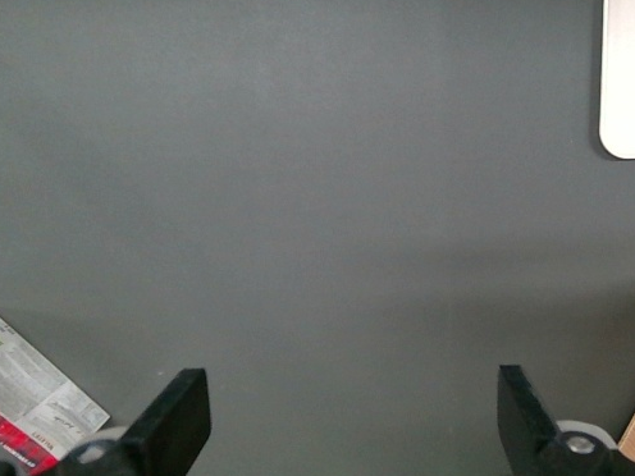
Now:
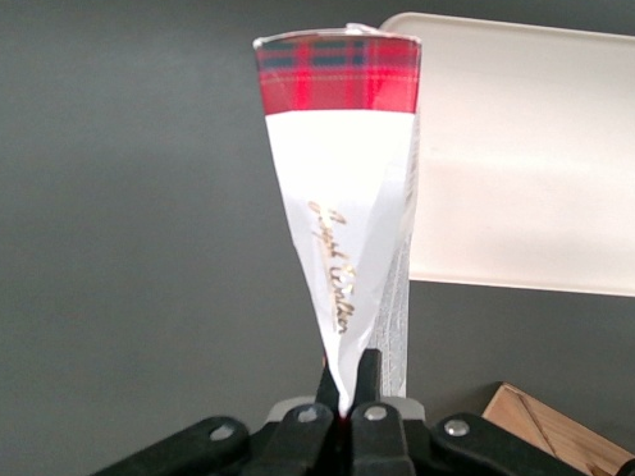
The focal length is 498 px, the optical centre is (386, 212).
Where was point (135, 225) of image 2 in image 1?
[403, 139]
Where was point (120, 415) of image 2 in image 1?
[397, 308]
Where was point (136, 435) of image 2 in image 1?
[411, 325]
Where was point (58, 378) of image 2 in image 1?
[343, 281]
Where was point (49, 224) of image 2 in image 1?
[330, 146]
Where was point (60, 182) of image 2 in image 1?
[339, 108]
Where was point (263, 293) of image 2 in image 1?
[515, 186]
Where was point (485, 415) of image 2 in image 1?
out of view
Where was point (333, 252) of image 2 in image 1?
out of view
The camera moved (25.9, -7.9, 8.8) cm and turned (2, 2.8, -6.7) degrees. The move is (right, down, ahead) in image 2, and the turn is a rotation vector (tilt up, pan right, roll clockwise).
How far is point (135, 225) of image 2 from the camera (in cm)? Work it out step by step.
Same point in image 1: (403, 139)
Lens distortion: small
Corrected for the turn = (403, 139) rotated by (-2, -2.8, 6.7) degrees = (386, 158)
Disparity in x = 386 − 135 = 251 px
Pixels from centre = 386 − 386 = 0 px
Depth = (focal length × move right − pixels from centre × move ahead) / disparity = (498 × 25.9 − 0 × 8.8) / 251 = (12898.2 − 0) / 251 = 12898.2 / 251 = 51.4 cm
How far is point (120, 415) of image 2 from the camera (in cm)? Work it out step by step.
Same point in image 1: (397, 308)
Lens distortion: small
Corrected for the turn = (397, 308) rotated by (-2, -2.8, 6.7) degrees = (360, 325)
Disparity in x = 360 − 120 = 240 px
Pixels from centre = 360 − 386 = -26 px
Depth = (focal length × move right − pixels from centre × move ahead) / disparity = (498 × 25.9 − (-26) × 8.8) / 240 = (12898.2 − (-228.8)) / 240 = 13127 / 240 = 54.7 cm
